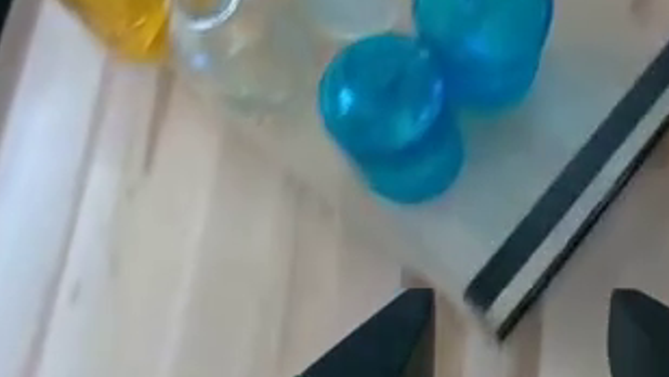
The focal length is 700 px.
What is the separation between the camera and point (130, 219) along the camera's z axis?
49.3 cm

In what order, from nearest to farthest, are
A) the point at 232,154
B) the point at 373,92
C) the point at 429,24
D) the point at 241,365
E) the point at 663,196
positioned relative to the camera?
the point at 373,92 → the point at 429,24 → the point at 663,196 → the point at 241,365 → the point at 232,154

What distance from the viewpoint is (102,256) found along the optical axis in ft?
1.608

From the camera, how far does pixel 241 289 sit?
459 mm

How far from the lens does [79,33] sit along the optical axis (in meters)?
0.550

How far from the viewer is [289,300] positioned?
0.448m

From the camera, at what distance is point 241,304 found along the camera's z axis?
1.496 ft

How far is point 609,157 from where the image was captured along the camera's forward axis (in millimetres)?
243

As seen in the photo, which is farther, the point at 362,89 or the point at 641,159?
the point at 641,159

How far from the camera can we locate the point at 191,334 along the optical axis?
0.458 m

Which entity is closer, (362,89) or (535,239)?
(535,239)

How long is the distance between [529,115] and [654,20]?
0.129m

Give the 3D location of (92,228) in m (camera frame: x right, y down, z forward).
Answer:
(-0.156, 0.027, 0.499)

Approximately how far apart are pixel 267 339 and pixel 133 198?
5.35 inches

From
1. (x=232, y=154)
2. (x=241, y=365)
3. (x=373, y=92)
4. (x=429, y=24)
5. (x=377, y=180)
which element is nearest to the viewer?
(x=373, y=92)

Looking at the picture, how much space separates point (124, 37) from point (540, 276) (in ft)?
0.909

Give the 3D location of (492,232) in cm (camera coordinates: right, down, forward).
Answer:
(8.8, 2.5, 38.2)

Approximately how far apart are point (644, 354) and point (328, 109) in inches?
10.04

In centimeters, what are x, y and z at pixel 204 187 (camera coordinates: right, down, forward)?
(-8.3, -0.1, 48.7)

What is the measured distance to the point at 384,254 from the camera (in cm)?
44.1

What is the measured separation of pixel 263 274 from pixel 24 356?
0.160 meters

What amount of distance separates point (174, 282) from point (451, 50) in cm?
24.3
